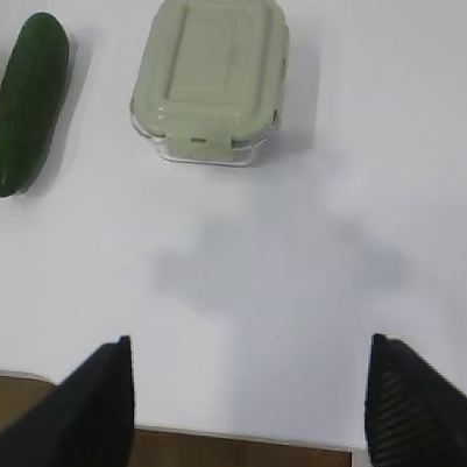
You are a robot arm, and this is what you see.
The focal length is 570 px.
is the cucumber left of the jaws
Write 1 for yes and 0 for no.
Answer:
1
What distance separates the cucumber from the camera?
Answer:
Depth: 42.3 centimeters.
